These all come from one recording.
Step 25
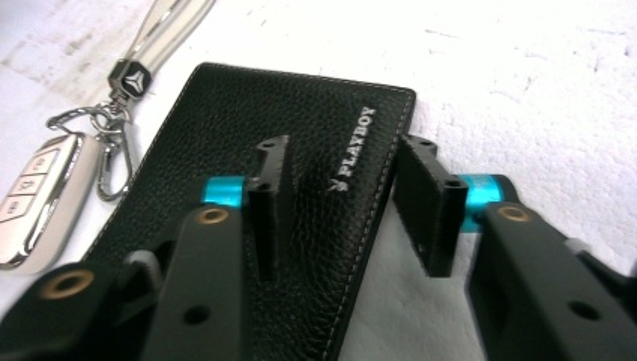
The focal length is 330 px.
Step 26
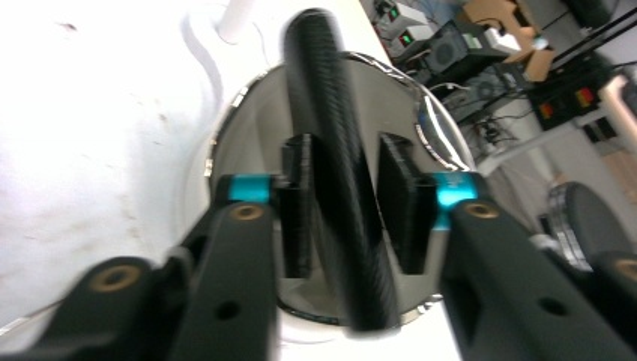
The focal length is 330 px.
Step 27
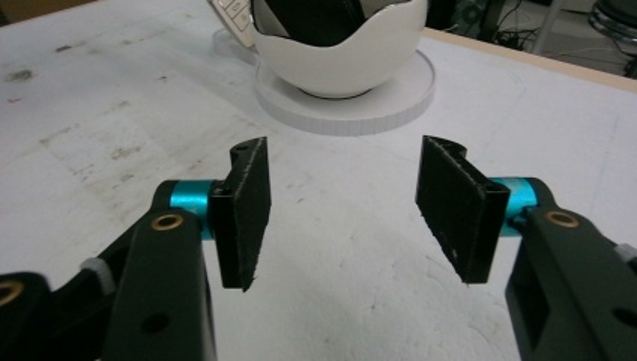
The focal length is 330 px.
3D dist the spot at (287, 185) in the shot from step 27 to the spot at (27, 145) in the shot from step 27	22 cm
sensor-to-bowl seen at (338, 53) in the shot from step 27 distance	21 cm
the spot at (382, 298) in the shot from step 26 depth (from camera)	10 cm
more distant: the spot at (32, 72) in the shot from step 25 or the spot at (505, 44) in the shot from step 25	the spot at (32, 72) in the shot from step 25
